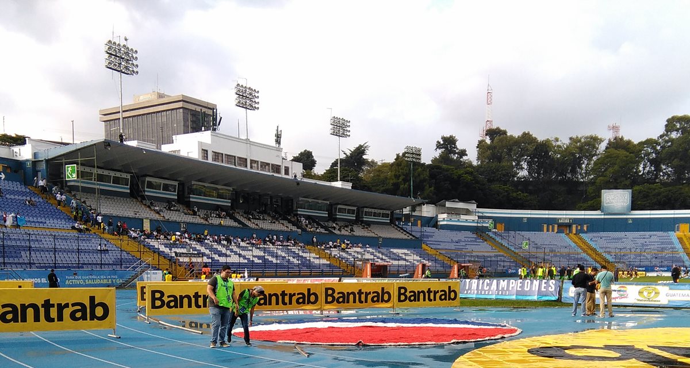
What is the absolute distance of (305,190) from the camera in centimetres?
6134

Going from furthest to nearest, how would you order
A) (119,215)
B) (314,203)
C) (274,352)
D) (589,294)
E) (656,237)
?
(656,237)
(314,203)
(119,215)
(589,294)
(274,352)

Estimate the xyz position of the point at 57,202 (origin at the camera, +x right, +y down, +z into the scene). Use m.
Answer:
(-20.01, 1.30, 42.03)

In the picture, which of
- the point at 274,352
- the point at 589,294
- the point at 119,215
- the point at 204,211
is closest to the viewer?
the point at 274,352

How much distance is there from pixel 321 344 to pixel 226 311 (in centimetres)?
223

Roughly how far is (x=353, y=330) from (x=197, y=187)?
4084 cm

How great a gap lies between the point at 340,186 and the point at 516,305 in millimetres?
48262

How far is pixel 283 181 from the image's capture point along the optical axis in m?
57.5

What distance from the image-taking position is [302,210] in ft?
211

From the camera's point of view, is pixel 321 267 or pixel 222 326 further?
pixel 321 267

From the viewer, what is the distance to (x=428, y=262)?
2475 inches

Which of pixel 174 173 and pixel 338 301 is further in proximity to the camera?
pixel 174 173

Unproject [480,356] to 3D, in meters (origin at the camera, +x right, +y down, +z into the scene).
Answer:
(2.59, 3.29, 11.50)

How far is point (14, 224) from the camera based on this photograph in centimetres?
3581

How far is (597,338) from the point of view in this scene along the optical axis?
14.1 metres

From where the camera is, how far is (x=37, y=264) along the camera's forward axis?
3212cm

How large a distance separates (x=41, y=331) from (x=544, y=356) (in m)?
11.1

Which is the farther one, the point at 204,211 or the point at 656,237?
the point at 656,237

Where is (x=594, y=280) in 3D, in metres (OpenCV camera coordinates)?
(8.25, 3.20, 19.92)

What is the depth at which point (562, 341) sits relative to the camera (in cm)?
1378

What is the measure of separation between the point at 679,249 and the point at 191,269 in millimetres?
61724

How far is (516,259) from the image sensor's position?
72.8 metres

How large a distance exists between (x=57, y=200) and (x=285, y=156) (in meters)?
38.1
